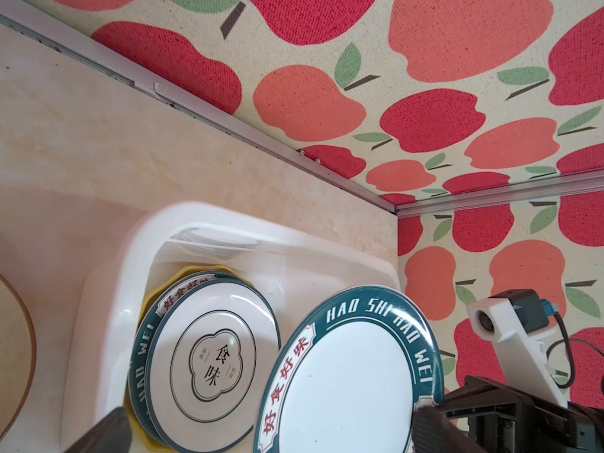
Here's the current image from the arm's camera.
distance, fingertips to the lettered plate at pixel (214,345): 9.4 in.
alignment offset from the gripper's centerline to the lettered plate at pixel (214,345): Left 2.6 in / down 5.5 in.
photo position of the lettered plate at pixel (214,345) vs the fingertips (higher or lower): Higher.
